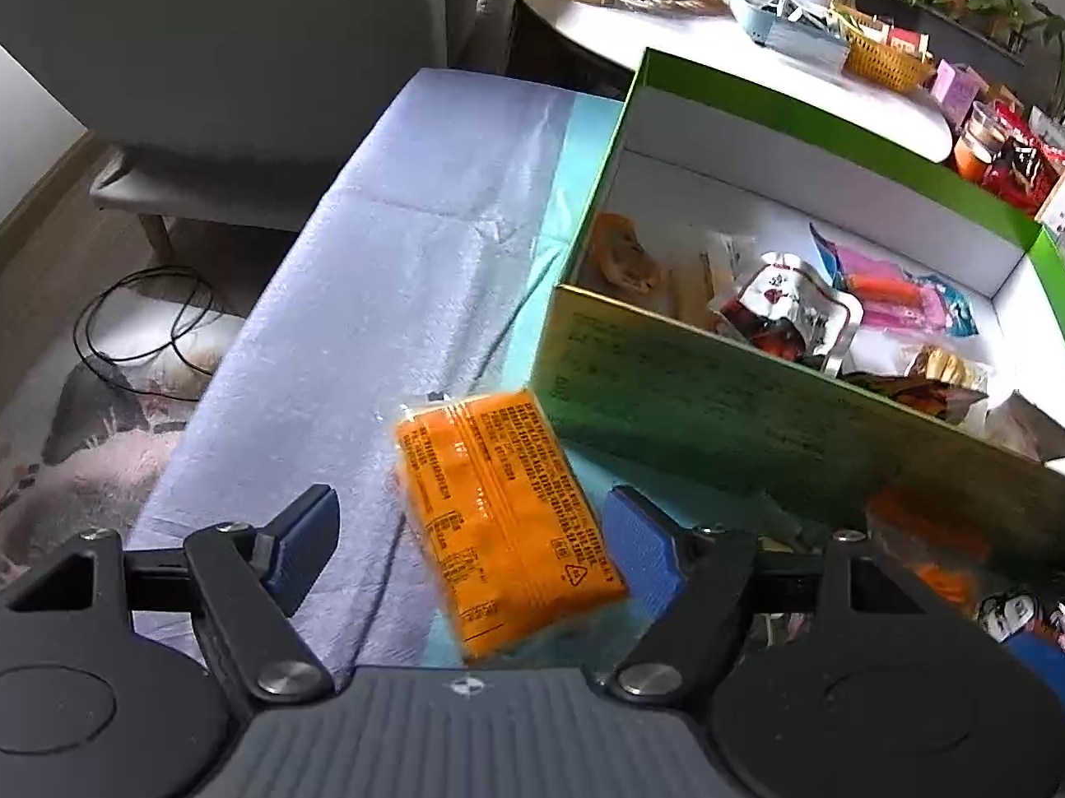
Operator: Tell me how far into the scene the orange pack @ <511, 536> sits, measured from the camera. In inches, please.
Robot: Around 6.1 inches.
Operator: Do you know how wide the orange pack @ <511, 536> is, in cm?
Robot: Around 4.5 centimeters.
